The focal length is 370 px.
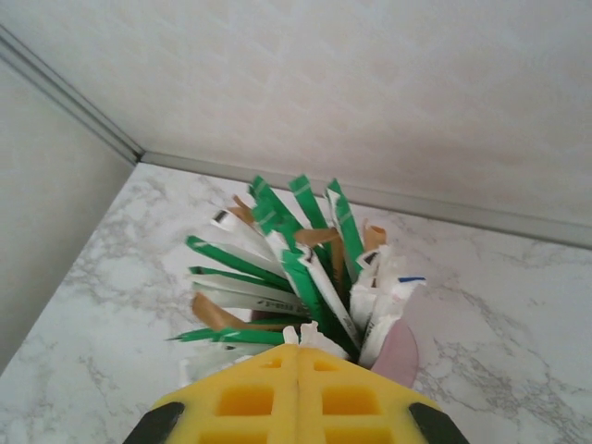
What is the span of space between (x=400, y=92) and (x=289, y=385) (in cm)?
28.2

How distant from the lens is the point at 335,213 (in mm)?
198

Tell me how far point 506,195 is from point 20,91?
70.0 cm

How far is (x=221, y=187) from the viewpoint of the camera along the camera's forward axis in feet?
1.89

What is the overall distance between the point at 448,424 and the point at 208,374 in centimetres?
17.1

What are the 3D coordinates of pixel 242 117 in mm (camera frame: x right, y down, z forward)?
(-65, -131, 447)

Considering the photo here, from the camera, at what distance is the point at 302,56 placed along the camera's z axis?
307mm

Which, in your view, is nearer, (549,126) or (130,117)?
(549,126)

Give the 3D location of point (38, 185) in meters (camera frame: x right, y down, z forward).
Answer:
(-0.439, -0.067, 0.617)

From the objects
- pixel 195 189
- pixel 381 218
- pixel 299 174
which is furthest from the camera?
pixel 195 189

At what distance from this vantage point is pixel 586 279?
1.084 ft

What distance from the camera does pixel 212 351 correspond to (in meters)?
0.20

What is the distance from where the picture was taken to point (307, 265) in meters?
0.19

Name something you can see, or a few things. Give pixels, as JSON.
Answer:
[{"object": "sachets", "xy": [296, 268]}]

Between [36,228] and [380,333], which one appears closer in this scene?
[380,333]

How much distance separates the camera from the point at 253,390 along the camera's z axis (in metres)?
0.07

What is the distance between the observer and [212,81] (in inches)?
15.75

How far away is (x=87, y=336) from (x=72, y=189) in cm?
28.2
